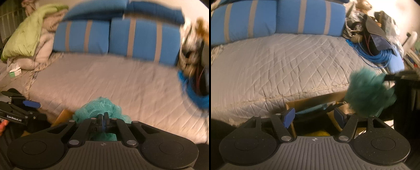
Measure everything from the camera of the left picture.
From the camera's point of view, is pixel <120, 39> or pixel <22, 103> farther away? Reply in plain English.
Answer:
Pixel <120, 39> sits farther back.
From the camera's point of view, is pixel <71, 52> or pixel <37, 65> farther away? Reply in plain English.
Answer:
Pixel <71, 52> sits farther back.
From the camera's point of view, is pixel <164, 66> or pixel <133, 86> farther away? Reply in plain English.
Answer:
Pixel <164, 66> sits farther back.
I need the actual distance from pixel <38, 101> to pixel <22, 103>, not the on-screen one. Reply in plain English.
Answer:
Looks like 37.5 cm.
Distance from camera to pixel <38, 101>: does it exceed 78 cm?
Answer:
no
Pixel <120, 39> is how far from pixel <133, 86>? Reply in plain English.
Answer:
About 41.9 cm.
